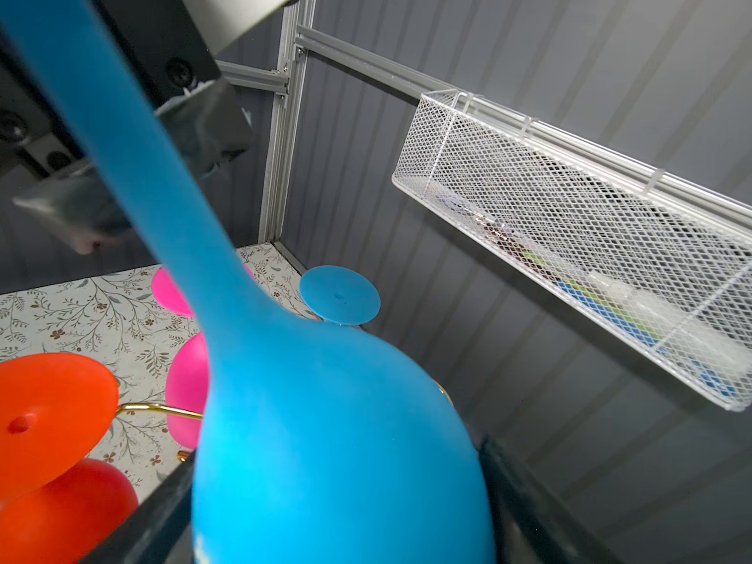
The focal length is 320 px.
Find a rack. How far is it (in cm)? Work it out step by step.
Location: (585, 210)
Edge pixels: (567, 302), (656, 170)
Apparent span = sqrt((656 - 567)^2 + (302 - 170)^2) = 159 px
Physical span ≈ 15.3 cm
Distance = focal length * physical span / apparent span = 320 * 15.3 / 159 = 30.8 cm
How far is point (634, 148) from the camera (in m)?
0.343
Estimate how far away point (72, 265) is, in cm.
63.8
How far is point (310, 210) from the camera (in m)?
0.794
